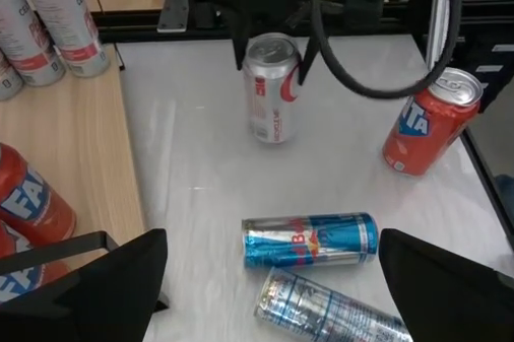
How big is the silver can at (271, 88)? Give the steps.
True size ≈ 12.7 cm
Opposite edges: (271, 33), (271, 142)
Size in the image = 142 - 33 = 109 px
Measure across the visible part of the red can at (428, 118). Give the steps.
True size ≈ 6.5 cm
Opposite edges: (408, 101), (454, 139)
Size in the image = √((454 - 408)² + (139 - 101)²) = 60 px
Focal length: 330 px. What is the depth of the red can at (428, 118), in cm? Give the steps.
Depth = focal length · true size / size in the image = 330 · 6.5 / 60 = 35.8 cm
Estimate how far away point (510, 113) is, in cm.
143.4
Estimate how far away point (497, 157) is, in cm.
131.3
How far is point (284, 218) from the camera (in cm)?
34.0
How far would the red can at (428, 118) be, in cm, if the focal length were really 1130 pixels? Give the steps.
Depth = focal length · true size / size in the image = 1130 · 6.5 / 60 = 122.4 cm
